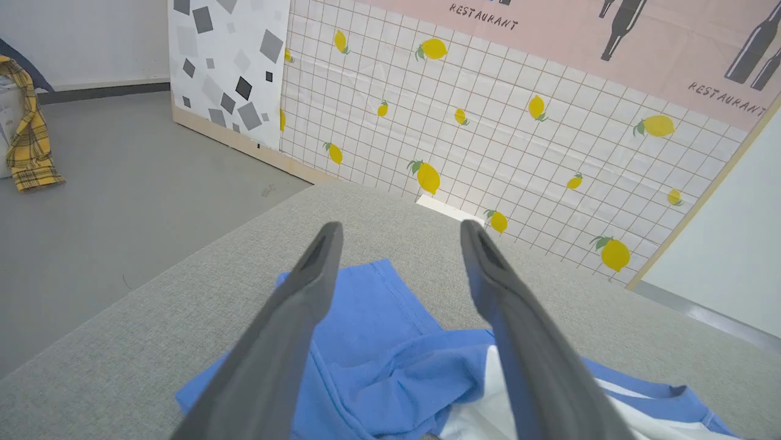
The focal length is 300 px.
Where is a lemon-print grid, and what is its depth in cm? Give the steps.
Location: (488, 121)
Opposite edges: (290, 63), (689, 210)
Span in the image = √((689 − 290)² + (210 − 63)²) = 425 px
Physical span ≈ 120.2 cm
Depth = focal length × physical span / span in the image = 300 × 120.2 / 425 = 84.8 cm
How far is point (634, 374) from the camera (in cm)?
25.9
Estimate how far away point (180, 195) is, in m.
0.912
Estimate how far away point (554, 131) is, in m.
0.775
